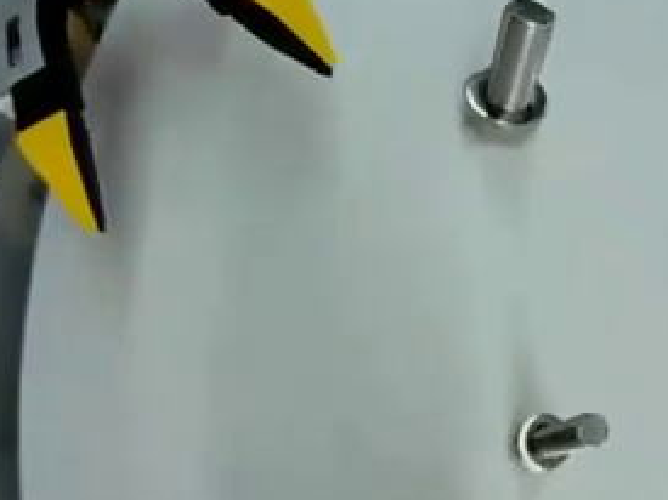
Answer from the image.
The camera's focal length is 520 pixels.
Query: Where along the depth axis is the large bolt at column 508, row 61, counting from the camera?
Options: 83 mm | 398 mm | 182 mm
Result: 182 mm
Query: If I'm looking through this camera, how far away is the small bolt at column 559, row 440?
Options: 133 mm | 86 mm
Result: 133 mm
Query: Say which is nearer to the lens: the spot at column 460, row 15 or the spot at column 197, row 202.
Options: the spot at column 460, row 15 | the spot at column 197, row 202
Result: the spot at column 197, row 202
Query: Depth reading at the spot at column 572, row 195?
Options: 203 mm | 526 mm | 327 mm
Result: 203 mm
Query: Quick one: the spot at column 49, row 112 or the spot at column 295, row 217, which is farther out from the camera?
Options: the spot at column 49, row 112 | the spot at column 295, row 217
Result: the spot at column 295, row 217
Query: is the spot at column 428, row 134 further away than 120 mm from cam
Options: Yes | No
Result: Yes
Query: How far off is the spot at column 453, row 258 from whoever took this picture?
Options: 359 mm | 654 mm | 197 mm | 108 mm
Result: 197 mm
